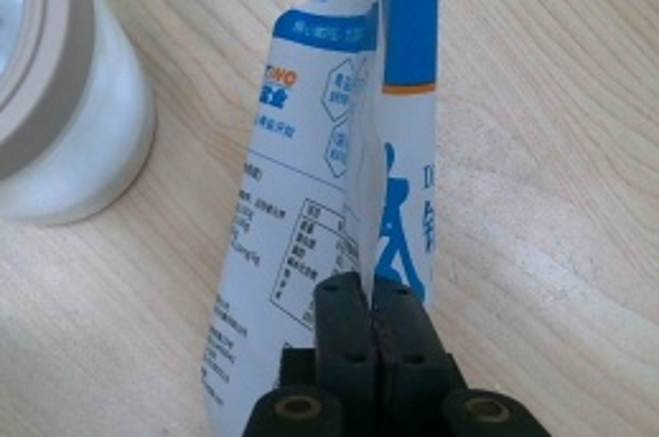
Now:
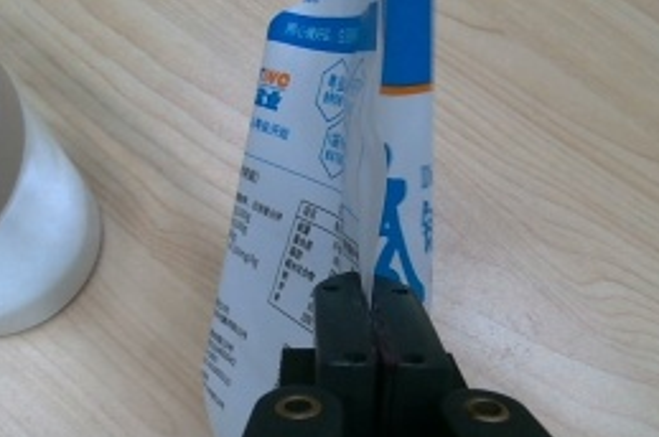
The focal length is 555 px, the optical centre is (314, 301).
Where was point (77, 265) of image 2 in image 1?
[131, 159]
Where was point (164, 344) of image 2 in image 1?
[215, 249]
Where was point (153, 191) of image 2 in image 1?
[212, 78]
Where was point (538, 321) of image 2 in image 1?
[599, 265]
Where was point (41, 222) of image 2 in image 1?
[103, 119]
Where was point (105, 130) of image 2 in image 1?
out of view
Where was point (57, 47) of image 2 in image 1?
out of view
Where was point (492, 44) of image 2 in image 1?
out of view
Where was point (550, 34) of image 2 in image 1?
out of view
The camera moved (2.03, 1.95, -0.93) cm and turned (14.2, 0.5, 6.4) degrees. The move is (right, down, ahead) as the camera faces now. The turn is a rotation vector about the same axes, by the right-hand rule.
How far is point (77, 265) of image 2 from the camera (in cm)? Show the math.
In image 1: (131, 159)
Lens distortion: small
With the camera's turn undone = (131, 159) rotated by (-14.2, -0.5, -6.4) degrees = (124, 320)
Parallax in y = 320 - 265 = 55 px
Pixels from centre = 320 - 301 = 19 px
Depth = (focal length * move down - pixels from centre * move ahead) / parallax = (555 * 1.95 - 19 * (-0.93)) / 55 = (1082.25 - (-17.67)) / 55 = 1099.92 / 55 = 20.0 cm
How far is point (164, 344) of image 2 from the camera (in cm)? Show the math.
In image 1: (215, 249)
Lens distortion: small
With the camera's turn undone = (215, 249) rotated by (-14.2, -0.5, -6.4) degrees = (211, 399)
Parallax in y = 399 - 344 = 55 px
Pixels from centre = 399 - 301 = 98 px
Depth = (focal length * move down - pixels from centre * move ahead) / parallax = (555 * 1.95 - 98 * (-0.93)) / 55 = (1082.25 - (-91.14)) / 55 = 1173.39 / 55 = 21.3 cm
